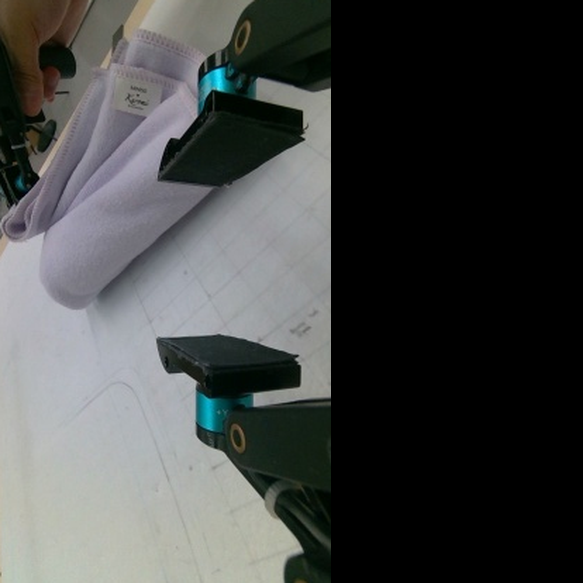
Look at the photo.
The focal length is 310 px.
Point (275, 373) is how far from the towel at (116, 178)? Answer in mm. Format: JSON {"estimate_mm": 176}
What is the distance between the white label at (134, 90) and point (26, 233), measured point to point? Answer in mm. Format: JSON {"estimate_mm": 127}
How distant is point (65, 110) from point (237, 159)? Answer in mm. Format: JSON {"estimate_mm": 2687}
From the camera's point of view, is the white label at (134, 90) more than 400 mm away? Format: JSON {"estimate": false}
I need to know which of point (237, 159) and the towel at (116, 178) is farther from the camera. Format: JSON {"estimate": "towel at (116, 178)"}
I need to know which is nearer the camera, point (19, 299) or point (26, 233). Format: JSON {"estimate": "point (26, 233)"}
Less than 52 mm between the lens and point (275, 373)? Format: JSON {"estimate": false}
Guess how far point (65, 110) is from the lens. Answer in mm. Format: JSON {"estimate_mm": 2289}
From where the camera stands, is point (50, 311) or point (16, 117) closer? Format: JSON {"estimate": "point (16, 117)"}
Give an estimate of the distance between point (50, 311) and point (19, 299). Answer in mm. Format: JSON {"estimate_mm": 104}
